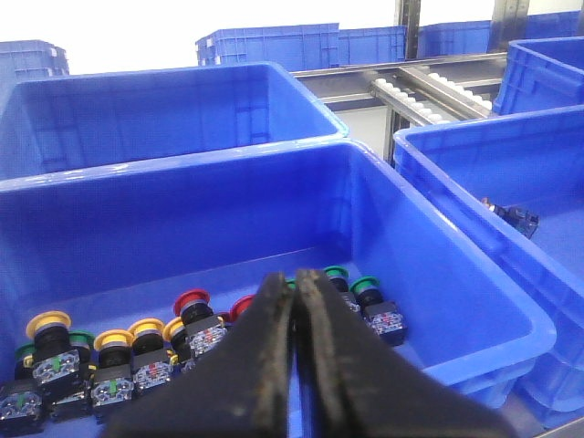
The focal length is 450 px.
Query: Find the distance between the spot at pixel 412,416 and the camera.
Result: That's 2.3in.
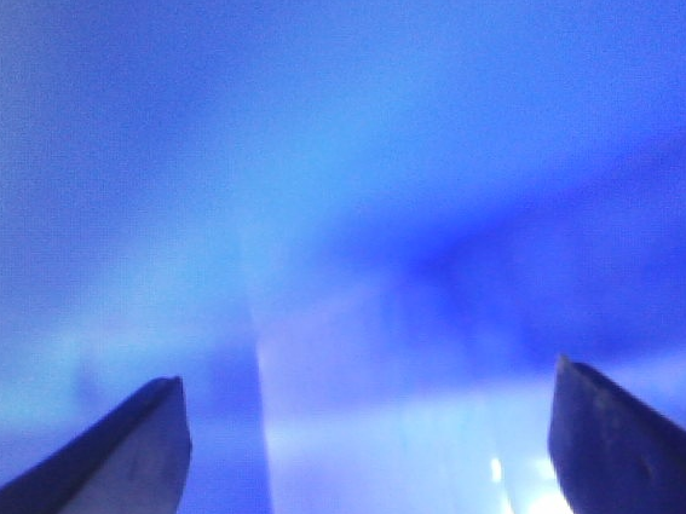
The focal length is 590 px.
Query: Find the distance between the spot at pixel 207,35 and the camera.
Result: That's 2.9in.
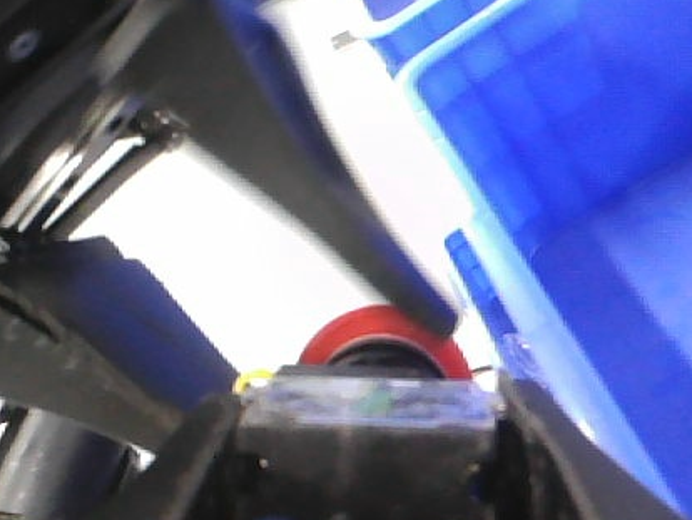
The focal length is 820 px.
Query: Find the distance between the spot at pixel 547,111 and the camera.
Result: That's 18.6in.
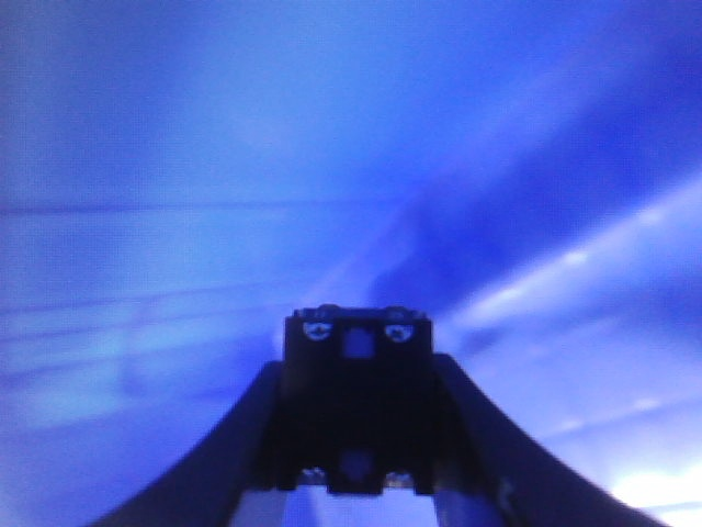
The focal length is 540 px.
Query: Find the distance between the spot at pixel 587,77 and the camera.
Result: That's 5.3in.
